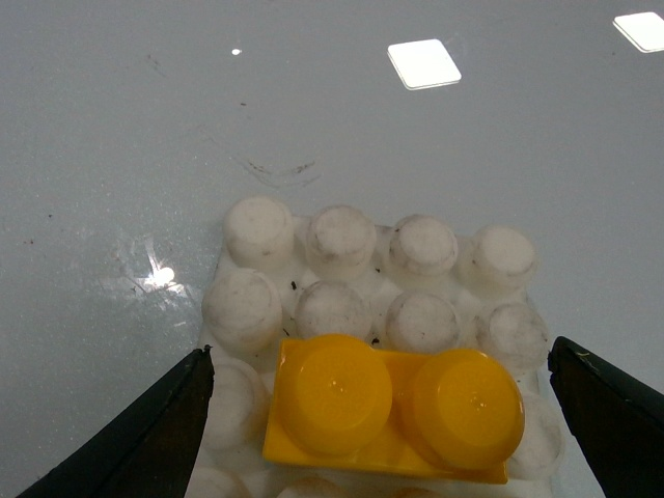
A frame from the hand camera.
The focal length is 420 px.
how much left or right till im lined up with the yellow block at (390, 406)
Give it in millimetres. Roughly is fine.

right by 4mm

Vertical misalignment, gripper frame, to the yellow block at (390, 406): how much and which way? Give it in millimetres. Roughly is fine.

down by 7mm

